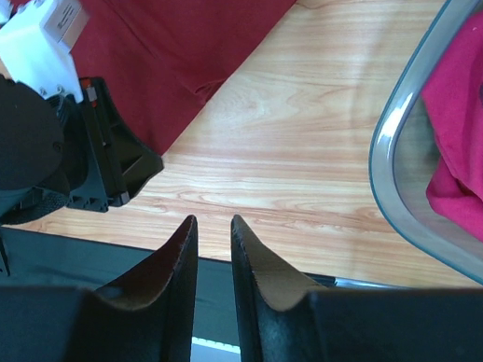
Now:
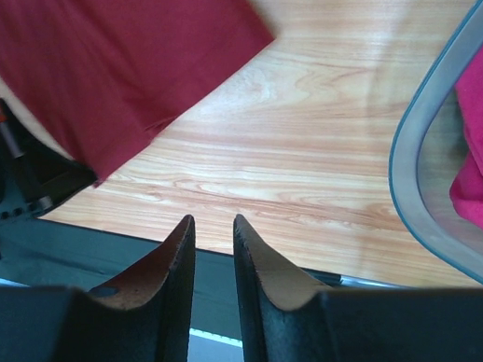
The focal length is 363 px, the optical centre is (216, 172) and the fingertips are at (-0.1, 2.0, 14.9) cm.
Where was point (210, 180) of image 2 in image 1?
[212, 191]
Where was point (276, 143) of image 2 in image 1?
[271, 154]
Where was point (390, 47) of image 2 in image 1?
[367, 67]
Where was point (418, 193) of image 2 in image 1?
[397, 194]
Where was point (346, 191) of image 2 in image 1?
[336, 197]
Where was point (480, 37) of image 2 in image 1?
[435, 54]
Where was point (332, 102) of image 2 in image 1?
[320, 116]
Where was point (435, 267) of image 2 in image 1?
[422, 266]
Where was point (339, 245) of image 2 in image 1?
[332, 248]
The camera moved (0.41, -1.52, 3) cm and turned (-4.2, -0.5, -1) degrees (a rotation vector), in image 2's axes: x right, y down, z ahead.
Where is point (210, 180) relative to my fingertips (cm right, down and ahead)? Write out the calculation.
Match in image 1: (212, 191)
Lens distortion: small
Corrected for the turn = (212, 191) rotated by (4.2, 0.5, 1) degrees = (215, 164)
Shift in y = 164 - 180 = -16 px
Pixels from centre = 164 - 172 = -8 px
Depth = (focal length * move down - pixels from centre * move ahead) / shift = (363 * (-1.52) - (-8) * 3) / (-16) = (-551.76 - (-24)) / (-16) = -527.76 / (-16) = 33.0 cm
Right of the camera = (x - centre x) * depth / focal length = (210 - 216) * 33.0 / 363 = -0.5 cm
Down from the camera = (y - centre y) * depth / focal length = (180 - 172) * 33.0 / 363 = 0.7 cm
From the fingertips = (right, down, depth) - fingertips = (-0.5, 0.7, 33.0) - (-0.1, 2.0, 14.9) = (-0.4, -1.3, 18.1) cm
Is that point where the fingertips would close? no
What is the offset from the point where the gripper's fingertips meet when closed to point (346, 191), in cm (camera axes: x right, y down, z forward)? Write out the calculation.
Match in image 1: (336, 197)
Lens distortion: small
Corrected for the turn = (336, 197) rotated by (4.2, 0.5, 1) degrees = (339, 173)
Shift in y = 173 - 191 = -18 px
Pixels from centre = 173 - 172 = 1 px
Depth = (focal length * move down - pixels from centre * move ahead) / shift = (363 * (-1.52) - 1 * 3) / (-18) = (-551.76 - 3) / (-18) = -554.76 / (-18) = 30.8 cm
Right of the camera = (x - centre x) * depth / focal length = (346 - 216) * 30.8 / 363 = 11.0 cm
Down from the camera = (y - centre y) * depth / focal length = (191 - 172) * 30.8 / 363 = 1.6 cm
From the fingertips = (right, down, depth) - fingertips = (11.0, 1.6, 30.8) - (-0.1, 2.0, 14.9) = (11.1, -0.4, 15.9) cm
Is that point where the fingertips would close? no
